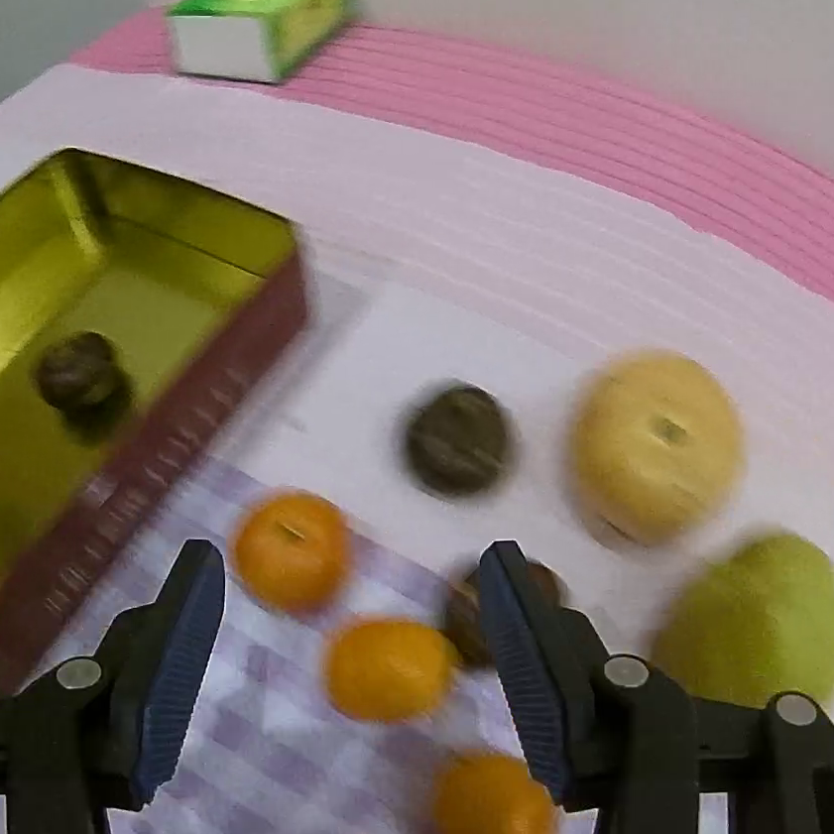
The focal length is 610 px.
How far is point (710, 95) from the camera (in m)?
0.354
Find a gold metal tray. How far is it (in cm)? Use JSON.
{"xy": [135, 255], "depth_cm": 30.8}
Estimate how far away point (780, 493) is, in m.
0.215
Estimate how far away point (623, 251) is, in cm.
29.4
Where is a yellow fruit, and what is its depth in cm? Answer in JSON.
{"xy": [389, 671], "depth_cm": 16.5}
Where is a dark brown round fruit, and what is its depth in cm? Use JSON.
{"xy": [460, 434], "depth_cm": 21.6}
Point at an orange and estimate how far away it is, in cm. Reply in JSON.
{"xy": [493, 815], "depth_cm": 13.8}
